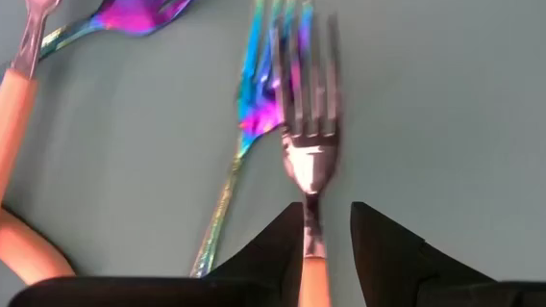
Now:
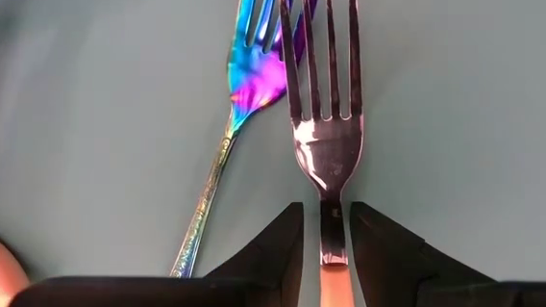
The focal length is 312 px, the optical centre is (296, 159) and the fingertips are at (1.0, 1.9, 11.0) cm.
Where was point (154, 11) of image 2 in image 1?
[176, 57]
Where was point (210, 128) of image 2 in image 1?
[223, 150]
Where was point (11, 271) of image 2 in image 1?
[62, 271]
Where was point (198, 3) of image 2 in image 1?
[210, 50]
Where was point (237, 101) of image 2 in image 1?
[244, 128]
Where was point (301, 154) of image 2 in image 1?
[288, 163]
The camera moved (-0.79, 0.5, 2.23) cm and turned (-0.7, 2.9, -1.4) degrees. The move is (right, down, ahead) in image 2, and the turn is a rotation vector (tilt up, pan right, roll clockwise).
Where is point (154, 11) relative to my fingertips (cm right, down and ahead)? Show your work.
Same point in image 1: (176, 57)
Lens distortion: small
Without the rotation = (176, 57) rotated by (0.7, -2.9, 1.4) degrees = (160, 47)
Parallax in y = 47 - 11 = 36 px
Pixels from centre = 47 - 159 = -112 px
Depth = (focal length * move down - pixels from centre * move ahead) / parallax = (312 * 0.5 - (-112) * 2.23) / 36 = (156 - (-249.76)) / 36 = 405.76 / 36 = 11.3 cm
Right of the camera = (x - centre x) * depth / focal length = (154 - 296) * 11.3 / 312 = -5.1 cm
Down from the camera = (y - centre y) * depth / focal length = (11 - 159) * 11.3 / 312 = -5.4 cm
From the fingertips = (right, down, depth) - fingertips = (-5.1, -5.4, 11.3) - (1.0, 1.9, 11.0) = (-6.1, -7.3, 0.3) cm
Between the fingers? no
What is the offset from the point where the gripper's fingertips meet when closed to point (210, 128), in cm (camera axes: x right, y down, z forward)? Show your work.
Same point in image 1: (223, 150)
Lens distortion: small
Without the rotation = (223, 150) rotated by (0.7, -2.9, 1.4) degrees = (206, 144)
Parallax in y = 144 - 128 = 16 px
Pixels from centre = 144 - 159 = -15 px
Depth = (focal length * move down - pixels from centre * move ahead) / parallax = (312 * 0.5 - (-15) * 2.23) / 16 = (156 - (-33.45)) / 16 = 189.45 / 16 = 11.8 cm
Right of the camera = (x - centre x) * depth / focal length = (210 - 296) * 11.8 / 312 = -3.3 cm
Down from the camera = (y - centre y) * depth / focal length = (128 - 159) * 11.8 / 312 = -1.2 cm
From the fingertips = (right, down, depth) - fingertips = (-3.3, -1.2, 11.8) - (1.0, 1.9, 11.0) = (-4.3, -3.1, 0.8) cm
Between the fingers? no
